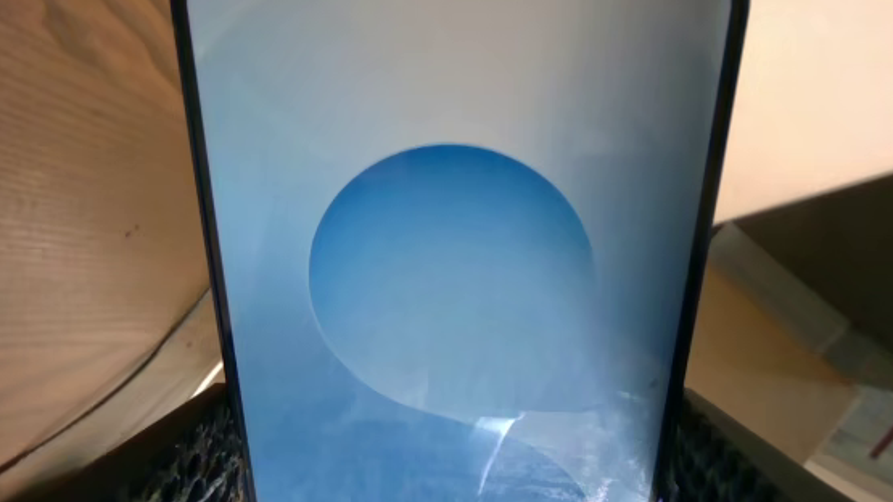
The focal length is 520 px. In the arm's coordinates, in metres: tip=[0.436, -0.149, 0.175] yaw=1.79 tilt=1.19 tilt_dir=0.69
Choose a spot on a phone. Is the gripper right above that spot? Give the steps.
Phone: pixel (459, 95)
Going straight down, the gripper lands at: (452, 415)
Error right in the picture ≈ 0.036 m
Error up in the picture ≈ 0.032 m
Picture right, in the arm's axes = (cos(yaw), sin(yaw)) = (cos(1.79), sin(1.79)) = (-0.217, 0.976)
Picture up, in the arm's axes = (-sin(yaw), cos(yaw)) = (-0.976, -0.217)
Move = error right * picture right + error up * picture up = 0.036 * (-0.217, 0.976) + 0.032 * (-0.976, -0.217) = (-0.039, 0.028) m
New position = tip + move = (0.436, -0.149) + (-0.039, 0.028) = (0.397, -0.121) m
Distance to move = sqrt((-0.039)^2 + 0.028^2) = 0.048 m
Lined up (within 0.02 m)? 0.048 >= 0.02, so no
